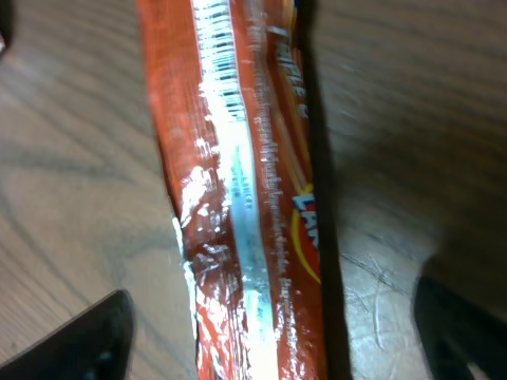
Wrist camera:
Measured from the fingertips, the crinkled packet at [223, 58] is 2.7in away.
